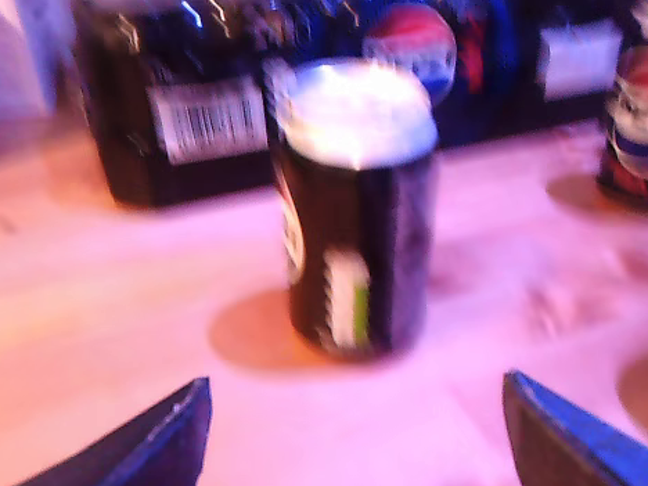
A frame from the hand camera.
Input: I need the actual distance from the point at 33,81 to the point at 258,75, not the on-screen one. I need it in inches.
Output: I get 9.6 in.
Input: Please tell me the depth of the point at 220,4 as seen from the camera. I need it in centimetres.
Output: Looks like 35.6 cm.
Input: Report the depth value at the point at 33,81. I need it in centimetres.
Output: Its depth is about 51.5 cm.
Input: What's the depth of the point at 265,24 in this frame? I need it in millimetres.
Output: It's roughly 363 mm from the lens.
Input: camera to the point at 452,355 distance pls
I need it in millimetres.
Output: Depth: 292 mm.
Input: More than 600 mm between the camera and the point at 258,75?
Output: no
